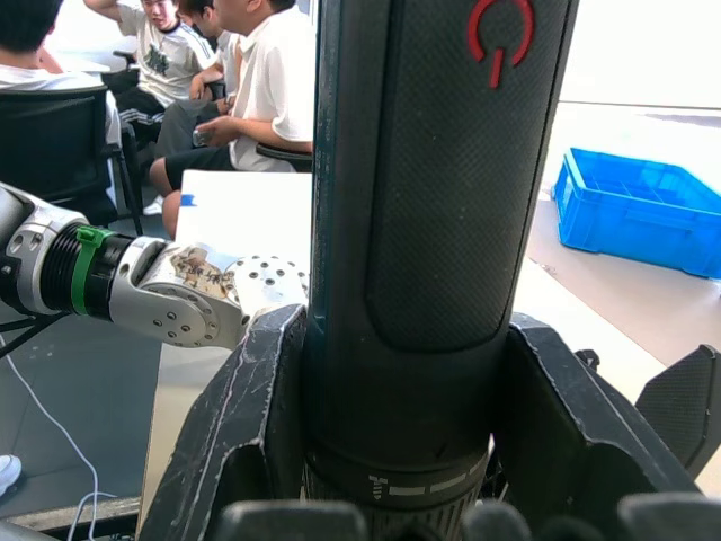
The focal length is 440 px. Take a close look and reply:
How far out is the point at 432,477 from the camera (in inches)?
3.03

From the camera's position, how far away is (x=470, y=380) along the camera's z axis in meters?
0.07

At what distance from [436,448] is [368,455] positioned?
11 mm

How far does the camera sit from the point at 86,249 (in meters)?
0.26

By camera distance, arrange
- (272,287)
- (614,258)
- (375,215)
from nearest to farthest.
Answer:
(375,215) < (272,287) < (614,258)

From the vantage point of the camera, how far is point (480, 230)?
0.06 m

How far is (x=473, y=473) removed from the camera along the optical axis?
0.08 metres

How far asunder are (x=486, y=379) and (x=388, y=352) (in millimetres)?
19

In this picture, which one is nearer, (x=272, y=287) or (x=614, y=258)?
(x=272, y=287)

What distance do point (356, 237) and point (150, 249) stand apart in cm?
25.0

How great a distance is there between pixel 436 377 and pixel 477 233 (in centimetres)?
2.3

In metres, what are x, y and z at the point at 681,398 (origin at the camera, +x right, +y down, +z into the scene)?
(0.096, 0.039, 0.134)

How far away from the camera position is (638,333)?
1.275 feet

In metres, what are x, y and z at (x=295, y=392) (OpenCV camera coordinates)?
(-0.011, 0.021, 0.077)

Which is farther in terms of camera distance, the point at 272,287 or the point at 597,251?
the point at 597,251

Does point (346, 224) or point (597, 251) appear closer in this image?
point (346, 224)

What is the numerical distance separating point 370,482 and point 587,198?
1.748ft

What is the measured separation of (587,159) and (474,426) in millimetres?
780

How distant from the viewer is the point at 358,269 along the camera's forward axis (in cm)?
6.3

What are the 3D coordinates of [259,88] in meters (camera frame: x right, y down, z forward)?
(-0.297, -0.528, 1.309)

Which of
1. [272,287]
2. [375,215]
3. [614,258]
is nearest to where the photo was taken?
[375,215]

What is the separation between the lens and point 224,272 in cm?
27.5

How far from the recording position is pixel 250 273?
27.2 centimetres
